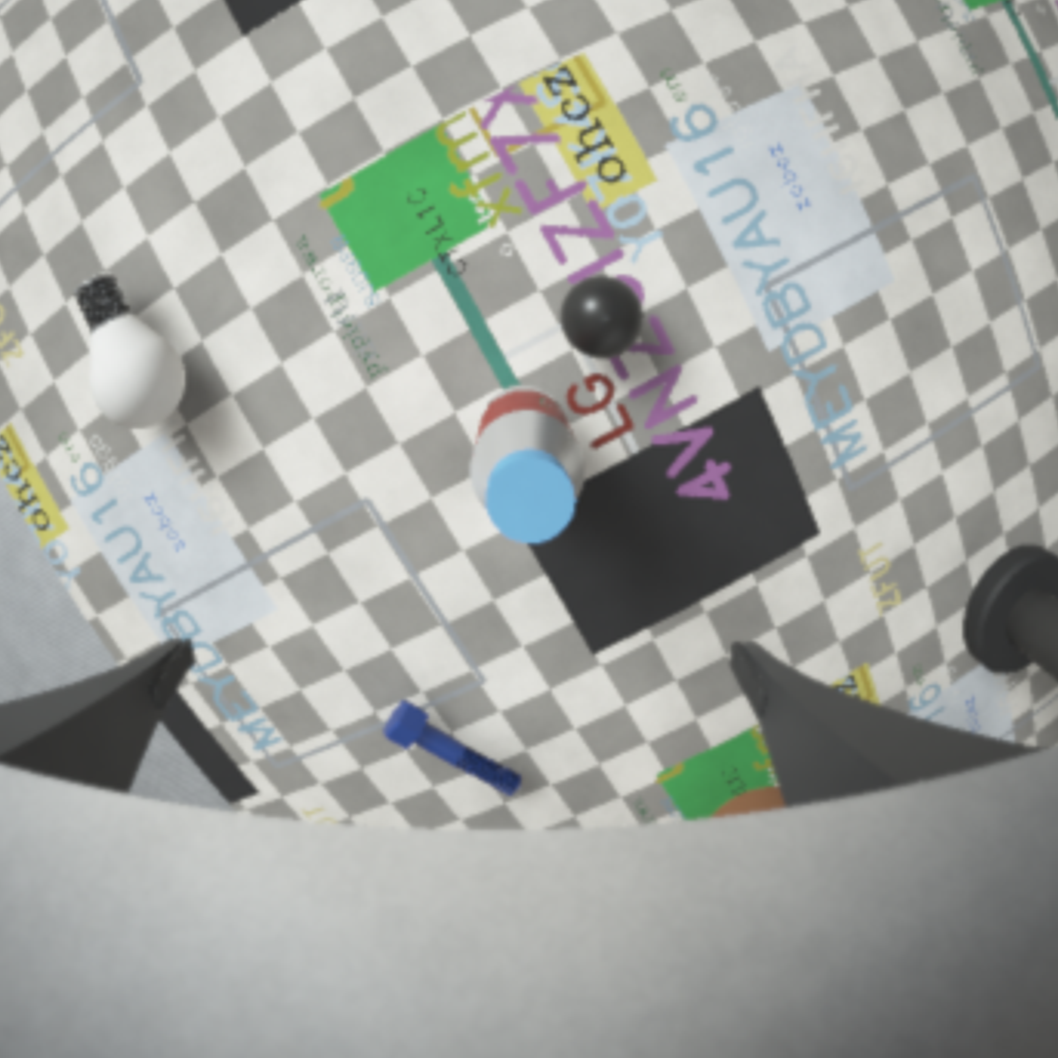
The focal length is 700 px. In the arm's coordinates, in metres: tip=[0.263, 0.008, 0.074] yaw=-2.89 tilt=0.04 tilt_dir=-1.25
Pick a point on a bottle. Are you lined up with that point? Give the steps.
Bottle: pixel (525, 476)
Where the gripper would land: (483, 464)
Offset right in the image ≈ 0.015 m
Offset up in the image ≈ 0.002 m
Image right, in the arm's axes = (cos(yaw), sin(yaw)) = (cos(-2.89), sin(-2.89)) = (-0.969, -0.249)
Image up, in the arm's axes = (-sin(yaw), cos(yaw)) = (0.249, -0.969)
Move = offset right × image right + offset up × image up = 0.015 × (-0.969, -0.249) + 0.002 × (0.249, -0.969) = (-0.014, -0.006) m
Goal = tip + move = (0.263, 0.008) + (-0.014, -0.006) = (0.249, 0.002) m
Distance to move = √((-0.014)² + (-0.006)²) = 0.015 m
Lined up (within 0.02 m)? 0.015 < 0.02, so yes
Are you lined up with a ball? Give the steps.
Ball: pixel (603, 316)
Where the gripper would land: (483, 464)
Offset right in the image ≈ 0.051 m
Offset up in the image ≈ 0.052 m
Image right, in the arm's axes = (cos(yaw), sin(yaw)) = (cos(-2.89), sin(-2.89)) = (-0.969, -0.249)
Image up, in the arm's axes = (-sin(yaw), cos(yaw)) = (0.249, -0.969)
Move = offset right × image right + offset up × image up = 0.051 × (-0.969, -0.249) + 0.052 × (0.249, -0.969) = (-0.036, -0.063) m
Goal = tip + move = (0.263, 0.008) + (-0.036, -0.063) = (0.227, -0.055) m
Distance to move = √((-0.036)² + (-0.063)²) = 0.073 m
Lined up (within 0.02 m)? 0.073 ≥ 0.02, so no
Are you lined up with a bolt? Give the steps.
Bolt: pixel (448, 748)
Where the gripper would land: (483, 464)
Offset right in the image ≈ -0.027 m
Offset up in the image ≈ -0.190 m
Image right, in the arm's axes = (cos(yaw), sin(yaw)) = (cos(-2.89), sin(-2.89)) = (-0.969, -0.249)
Image up, in the arm's axes = (-sin(yaw), cos(yaw)) = (0.249, -0.969)
Move = offset right × image right + offset up × image up = -0.027 × (-0.969, -0.249) + (-0.190) × (0.249, -0.969) = (-0.021, 0.191) m
Goal = tip + move = (0.263, 0.008) + (-0.021, 0.191) = (0.242, 0.199) m
Distance to move = √((-0.021)² + 0.191²) = 0.192 m
Lined up (within 0.02 m)? 0.192 ≥ 0.02, so no
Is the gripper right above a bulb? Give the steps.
Bulb: pixel (128, 359)
Where the gripper would land: (483, 464)
Offset right in the image ≈ -0.174 m
Offset up in the image ≈ 0.039 m
Image right, in the arm's axes = (cos(yaw), sin(yaw)) = (cos(-2.89), sin(-2.89)) = (-0.969, -0.249)
Image up, in the arm's axes = (-sin(yaw), cos(yaw)) = (0.249, -0.969)
Move = offset right × image right + offset up × image up = -0.174 × (-0.969, -0.249) + 0.039 × (0.249, -0.969) = (0.178, 0.006) m
Goal = tip + move = (0.263, 0.008) + (0.178, 0.006) = (0.441, 0.014) m
Distance to move = √(0.178² + 0.006²) = 0.178 m
Lined up (within 0.02 m)? 0.178 ≥ 0.02, so no
